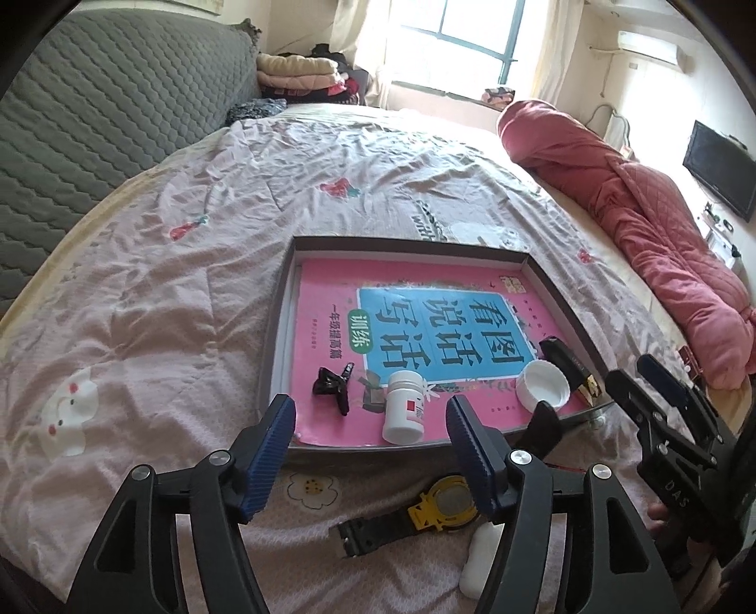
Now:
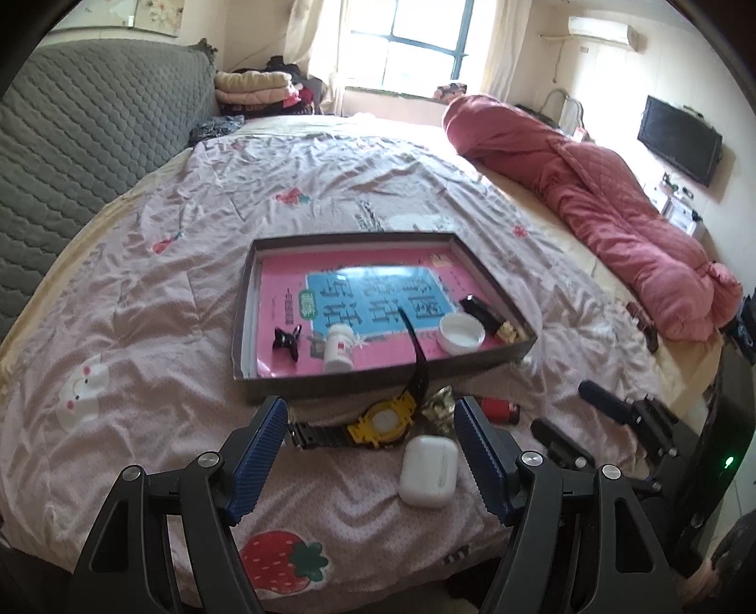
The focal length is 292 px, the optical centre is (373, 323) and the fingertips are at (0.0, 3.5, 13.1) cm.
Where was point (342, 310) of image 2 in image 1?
[405, 343]
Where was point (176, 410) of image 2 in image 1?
[179, 461]
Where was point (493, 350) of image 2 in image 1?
[579, 412]
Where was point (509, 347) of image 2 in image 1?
[594, 409]
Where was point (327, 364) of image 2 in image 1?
[390, 430]
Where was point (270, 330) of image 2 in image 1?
[310, 365]
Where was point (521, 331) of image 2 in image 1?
[602, 386]
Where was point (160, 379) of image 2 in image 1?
[160, 417]
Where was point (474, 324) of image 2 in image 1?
[558, 375]
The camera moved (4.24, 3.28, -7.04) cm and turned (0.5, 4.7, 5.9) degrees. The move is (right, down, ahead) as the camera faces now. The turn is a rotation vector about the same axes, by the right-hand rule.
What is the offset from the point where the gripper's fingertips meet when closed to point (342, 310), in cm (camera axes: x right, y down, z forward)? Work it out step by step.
In image 1: (405, 343)
Lens distortion: small
Corrected for the turn = (405, 343) rotated by (-0.5, -4.7, -5.9) degrees = (383, 343)
Parallax in x = 383 - 342 = 41 px
Pixels from centre = 383 - 373 = 10 px
Depth = (focal length · move right - pixels from centre · move ahead) / parallax = (292 · 4.24 - 10 · (-7.04)) / 41 = (1238.08 - (-70.4)) / 41 = 1308.48 / 41 = 31.9 cm
Right of the camera = (x - centre x) · depth / focal length = (342 - 373) · 31.9 / 292 = -3.4 cm
Down from the camera = (y - centre y) · depth / focal length = (310 - 323) · 31.9 / 292 = -1.4 cm
From the fingertips = (right, down, depth) - fingertips = (-3.4, -1.4, 31.9) - (0.0, 3.5, 13.1) = (-3.4, -4.9, 18.8) cm
If I closed now, would that point be between the fingertips? no
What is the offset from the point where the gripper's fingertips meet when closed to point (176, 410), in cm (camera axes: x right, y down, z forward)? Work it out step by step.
In image 1: (179, 461)
Lens distortion: too large to triangulate
Depth by eye ≈ 20.6 cm
Right of the camera ≈ -17.4 cm
Down from the camera ≈ 7.6 cm
From the fingertips = (right, down, depth) - fingertips = (-17.4, 7.6, 20.6) - (0.0, 3.5, 13.1) = (-17.4, 4.1, 7.5) cm
If I closed now, would that point be between the fingertips? no
